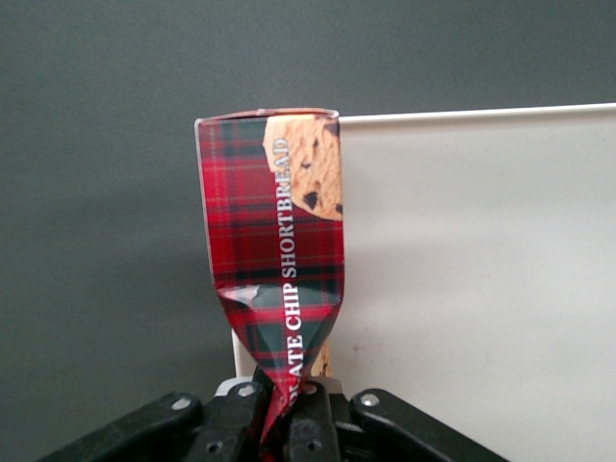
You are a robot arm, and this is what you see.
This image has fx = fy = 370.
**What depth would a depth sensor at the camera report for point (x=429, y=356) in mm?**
Approximately 215 millimetres.

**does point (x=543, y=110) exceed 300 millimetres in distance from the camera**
No

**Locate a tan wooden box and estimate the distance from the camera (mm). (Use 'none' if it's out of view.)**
none

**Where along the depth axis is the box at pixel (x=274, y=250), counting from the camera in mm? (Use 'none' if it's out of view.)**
Looks like 102 millimetres.

